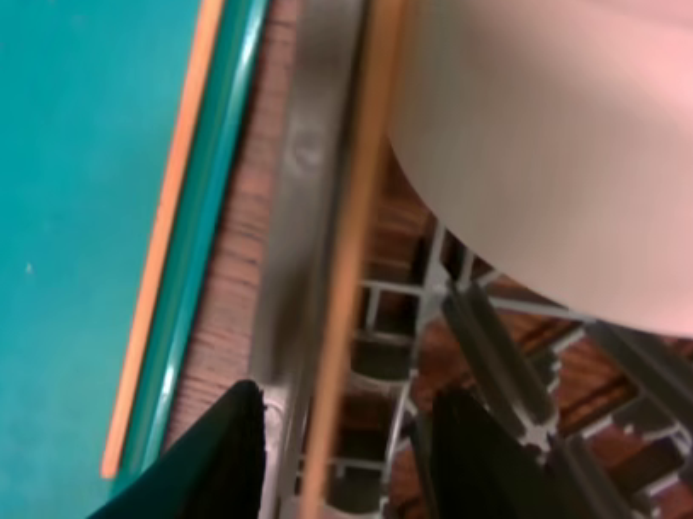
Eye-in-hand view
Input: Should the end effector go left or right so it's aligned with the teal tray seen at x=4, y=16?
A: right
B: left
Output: B: left
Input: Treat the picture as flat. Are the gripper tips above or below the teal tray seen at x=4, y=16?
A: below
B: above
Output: A: below
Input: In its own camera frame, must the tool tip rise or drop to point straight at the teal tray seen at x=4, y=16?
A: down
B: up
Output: B: up
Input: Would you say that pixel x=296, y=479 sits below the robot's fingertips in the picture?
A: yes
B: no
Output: A: yes
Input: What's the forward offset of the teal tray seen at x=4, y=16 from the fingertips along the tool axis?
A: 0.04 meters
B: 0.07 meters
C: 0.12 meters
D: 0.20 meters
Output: C: 0.12 meters
